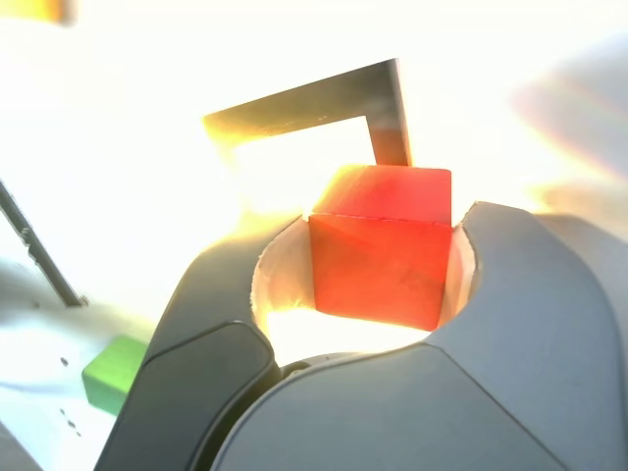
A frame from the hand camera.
Q1. What's the depth to the surface at (569, 153)?
A1. Looks like 0.140 metres.

Q2. Give the 3D distance separating the surface at (187, 72) and the surface at (85, 22).
A2. About 0.057 metres, straight-line.

Q3. If I'm looking through this camera, how far away is the surface at (78, 352)?
A3. It's 0.336 metres away.

Q4. Which of the surface at (187, 72) or the surface at (378, 26) is the shorter distance from the camera?
A4. The surface at (378, 26), it seems.

Q5. Find the distance between the surface at (85, 22) and the camera.
A5. Approximately 0.180 metres.

Q6. How far into the scene is the surface at (153, 132), counting from the camera?
A6. Approximately 0.197 metres.

